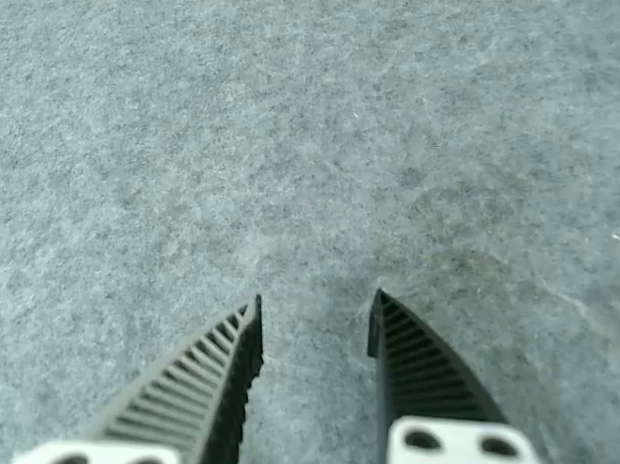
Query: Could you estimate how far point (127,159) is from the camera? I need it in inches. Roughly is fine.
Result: It's 8 inches away.
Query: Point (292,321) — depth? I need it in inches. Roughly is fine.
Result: Estimated at 6 inches.
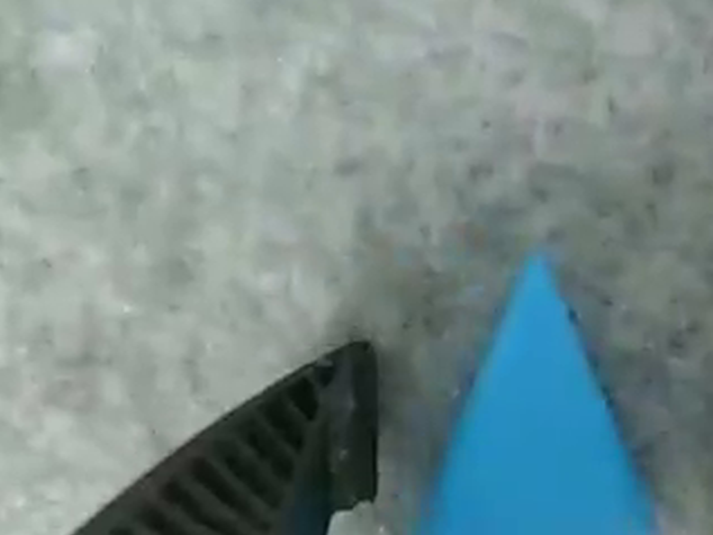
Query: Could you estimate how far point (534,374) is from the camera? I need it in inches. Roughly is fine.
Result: It's 5 inches away.
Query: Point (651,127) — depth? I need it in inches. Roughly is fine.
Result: Estimated at 5 inches.
